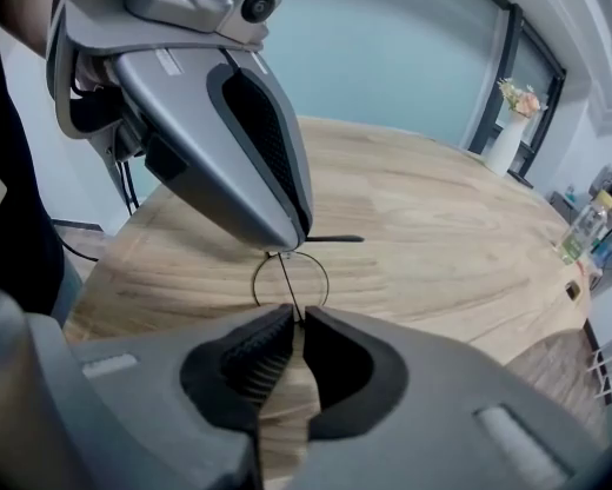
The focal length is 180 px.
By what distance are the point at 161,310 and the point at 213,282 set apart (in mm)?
42

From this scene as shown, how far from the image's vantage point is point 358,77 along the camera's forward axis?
2.436ft

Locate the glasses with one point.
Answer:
(286,279)

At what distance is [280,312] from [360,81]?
4.015 feet

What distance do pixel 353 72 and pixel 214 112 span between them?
3.801 ft

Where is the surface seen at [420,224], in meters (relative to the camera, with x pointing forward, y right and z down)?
(0.197, 0.139, -0.022)

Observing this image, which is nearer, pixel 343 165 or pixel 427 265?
pixel 427 265

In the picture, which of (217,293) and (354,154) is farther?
(354,154)

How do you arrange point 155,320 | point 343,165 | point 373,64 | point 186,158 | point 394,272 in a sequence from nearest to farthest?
1. point 186,158
2. point 155,320
3. point 394,272
4. point 343,165
5. point 373,64

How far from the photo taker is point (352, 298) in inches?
5.08

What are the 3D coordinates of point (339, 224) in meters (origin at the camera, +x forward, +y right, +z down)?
(0.179, 0.034, -0.021)

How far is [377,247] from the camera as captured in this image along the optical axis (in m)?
0.164

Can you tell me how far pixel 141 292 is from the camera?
0.339 ft

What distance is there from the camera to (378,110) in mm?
889

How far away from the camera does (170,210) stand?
0.529 ft

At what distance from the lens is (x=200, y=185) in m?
0.071

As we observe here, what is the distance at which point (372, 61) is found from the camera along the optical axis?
66.9 cm
